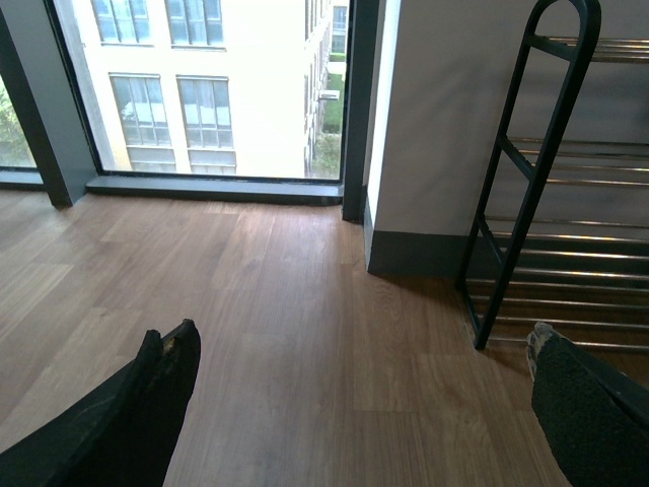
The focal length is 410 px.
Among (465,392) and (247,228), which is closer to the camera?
(465,392)

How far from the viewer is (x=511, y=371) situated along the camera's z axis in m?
0.72

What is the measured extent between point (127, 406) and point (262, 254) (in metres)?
0.96

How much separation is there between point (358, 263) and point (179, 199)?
2.117ft

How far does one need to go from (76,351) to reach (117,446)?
812 millimetres

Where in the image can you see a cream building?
[275,101]

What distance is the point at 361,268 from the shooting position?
0.97 m

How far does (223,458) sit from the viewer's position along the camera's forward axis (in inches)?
23.00

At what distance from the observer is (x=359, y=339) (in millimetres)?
771

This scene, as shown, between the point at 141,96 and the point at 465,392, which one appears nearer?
the point at 465,392

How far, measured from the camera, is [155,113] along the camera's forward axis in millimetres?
1273

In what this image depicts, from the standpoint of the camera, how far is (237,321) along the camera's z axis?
2.655ft

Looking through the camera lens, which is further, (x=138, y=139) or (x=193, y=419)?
(x=138, y=139)

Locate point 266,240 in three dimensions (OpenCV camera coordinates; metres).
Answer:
(-0.153, -0.022, 1.075)

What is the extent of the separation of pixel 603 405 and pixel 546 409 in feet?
0.06

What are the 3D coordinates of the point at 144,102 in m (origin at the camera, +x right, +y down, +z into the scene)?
(-0.562, -0.457, 1.259)

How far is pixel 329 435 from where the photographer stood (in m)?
0.61

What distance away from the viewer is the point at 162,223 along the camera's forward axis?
114.9 centimetres

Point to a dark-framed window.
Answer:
(204, 91)
